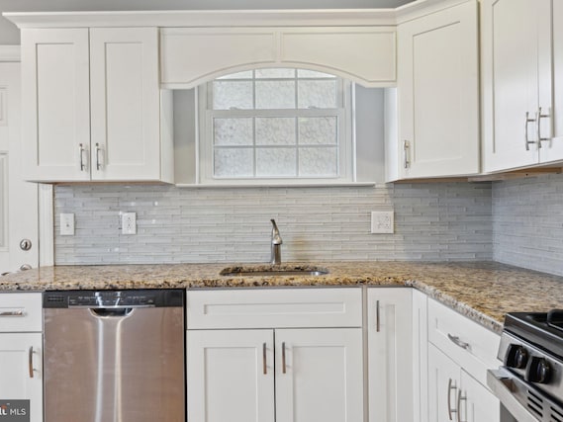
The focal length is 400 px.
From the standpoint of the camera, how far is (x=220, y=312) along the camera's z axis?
5.77ft

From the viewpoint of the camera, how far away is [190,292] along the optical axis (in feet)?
5.76

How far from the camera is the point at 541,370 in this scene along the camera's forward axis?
0.85 meters

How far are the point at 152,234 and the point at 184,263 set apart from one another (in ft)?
0.81

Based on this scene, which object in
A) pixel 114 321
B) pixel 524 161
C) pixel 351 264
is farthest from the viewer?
pixel 351 264

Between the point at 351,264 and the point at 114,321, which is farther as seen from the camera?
the point at 351,264

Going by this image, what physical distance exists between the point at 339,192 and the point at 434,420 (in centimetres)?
122

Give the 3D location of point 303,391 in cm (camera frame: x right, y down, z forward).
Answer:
(9, 79, 176)

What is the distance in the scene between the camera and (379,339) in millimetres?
1774

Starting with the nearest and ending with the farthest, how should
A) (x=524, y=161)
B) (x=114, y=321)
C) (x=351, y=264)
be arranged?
(x=524, y=161) < (x=114, y=321) < (x=351, y=264)

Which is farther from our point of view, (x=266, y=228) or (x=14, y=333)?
(x=266, y=228)

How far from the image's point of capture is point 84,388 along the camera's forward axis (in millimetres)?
1715

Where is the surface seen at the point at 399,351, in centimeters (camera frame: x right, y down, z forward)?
(52, 62, 177)

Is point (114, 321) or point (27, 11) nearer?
point (114, 321)

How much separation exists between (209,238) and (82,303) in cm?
77

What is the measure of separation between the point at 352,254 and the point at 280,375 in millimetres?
839

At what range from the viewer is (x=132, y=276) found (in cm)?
186

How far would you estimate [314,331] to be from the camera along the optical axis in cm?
176

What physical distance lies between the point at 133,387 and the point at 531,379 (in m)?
1.50

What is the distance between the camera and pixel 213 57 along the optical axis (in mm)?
1991

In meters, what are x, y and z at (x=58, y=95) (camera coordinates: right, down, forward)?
(-1.10, -0.57, 1.97)

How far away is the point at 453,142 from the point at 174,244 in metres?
1.55

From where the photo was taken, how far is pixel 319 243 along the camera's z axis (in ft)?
7.57
